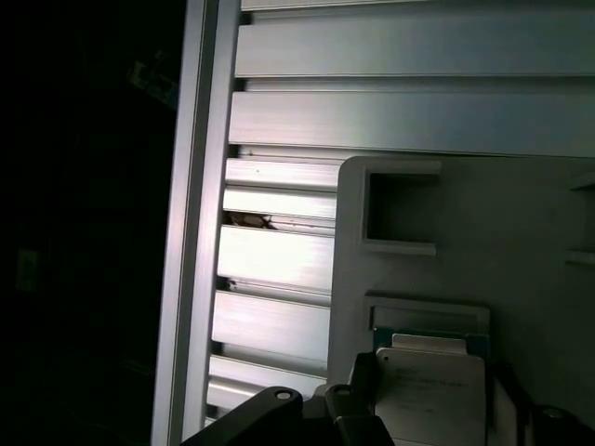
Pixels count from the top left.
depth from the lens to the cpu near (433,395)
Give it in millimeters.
128 millimeters
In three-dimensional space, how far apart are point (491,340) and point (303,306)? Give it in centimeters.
9 centimeters
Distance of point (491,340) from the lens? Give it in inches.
7 inches
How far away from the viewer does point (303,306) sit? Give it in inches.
8 inches
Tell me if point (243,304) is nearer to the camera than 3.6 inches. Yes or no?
no
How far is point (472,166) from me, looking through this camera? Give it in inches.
7 inches
